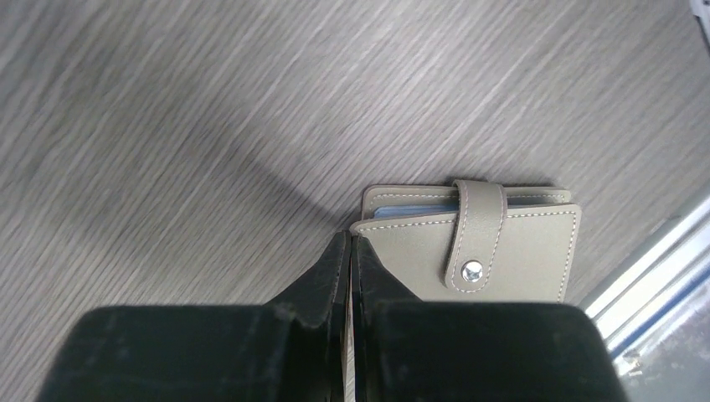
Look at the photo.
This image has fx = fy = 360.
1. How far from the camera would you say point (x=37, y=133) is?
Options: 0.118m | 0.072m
0.118m
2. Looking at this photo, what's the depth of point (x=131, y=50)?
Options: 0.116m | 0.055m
0.116m
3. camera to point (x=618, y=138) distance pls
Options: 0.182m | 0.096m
0.182m
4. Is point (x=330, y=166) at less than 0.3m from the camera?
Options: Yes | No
Yes
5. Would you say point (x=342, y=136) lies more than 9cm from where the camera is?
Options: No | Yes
Yes
